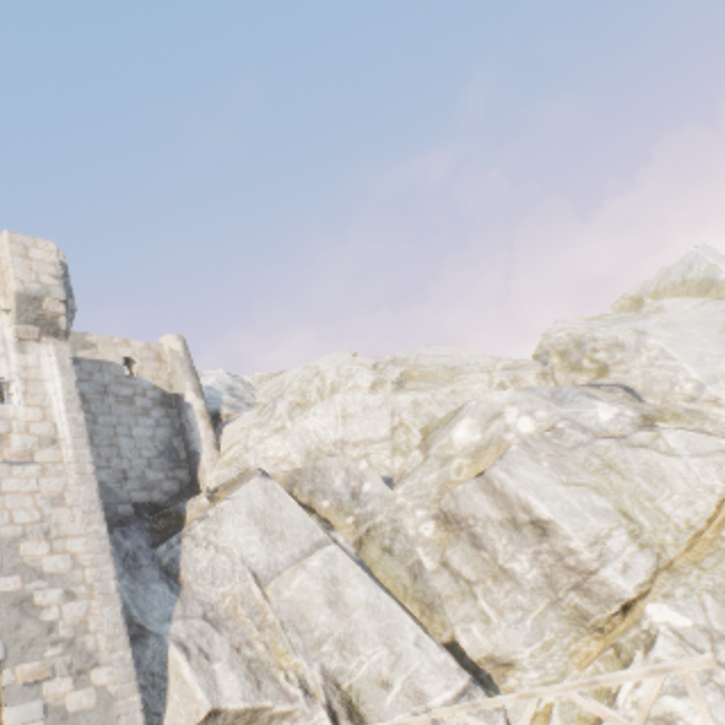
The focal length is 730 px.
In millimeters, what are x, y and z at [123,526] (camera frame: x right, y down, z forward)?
(-7132, 4908, 20510)

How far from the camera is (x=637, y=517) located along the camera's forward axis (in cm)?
2024

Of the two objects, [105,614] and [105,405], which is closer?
[105,614]

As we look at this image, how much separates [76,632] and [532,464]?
13.4 metres

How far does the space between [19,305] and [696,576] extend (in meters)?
18.2

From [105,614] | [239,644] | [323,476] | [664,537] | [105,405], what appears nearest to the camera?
[105,614]

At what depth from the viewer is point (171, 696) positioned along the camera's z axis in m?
16.2

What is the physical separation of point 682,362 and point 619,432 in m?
3.17

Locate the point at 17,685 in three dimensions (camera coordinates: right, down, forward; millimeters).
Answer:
(-6971, 6536, 13324)

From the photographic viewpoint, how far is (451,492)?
73.3ft

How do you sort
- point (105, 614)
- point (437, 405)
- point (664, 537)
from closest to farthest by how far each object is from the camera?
point (105, 614) < point (664, 537) < point (437, 405)

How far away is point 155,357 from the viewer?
24914 mm

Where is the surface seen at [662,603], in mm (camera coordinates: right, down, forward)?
(7129, 5936, 18362)

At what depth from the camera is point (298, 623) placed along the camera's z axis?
1879 centimetres

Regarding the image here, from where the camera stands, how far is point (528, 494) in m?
20.9

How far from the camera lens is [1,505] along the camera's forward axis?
15.0 metres

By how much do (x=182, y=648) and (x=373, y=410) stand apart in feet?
35.9

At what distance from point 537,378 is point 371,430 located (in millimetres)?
6402

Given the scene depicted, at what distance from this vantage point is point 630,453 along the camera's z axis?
70.3ft

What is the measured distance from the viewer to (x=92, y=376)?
22.4 meters

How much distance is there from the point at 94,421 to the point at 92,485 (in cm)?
512

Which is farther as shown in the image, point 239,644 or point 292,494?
point 292,494

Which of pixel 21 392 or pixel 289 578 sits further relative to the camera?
pixel 289 578
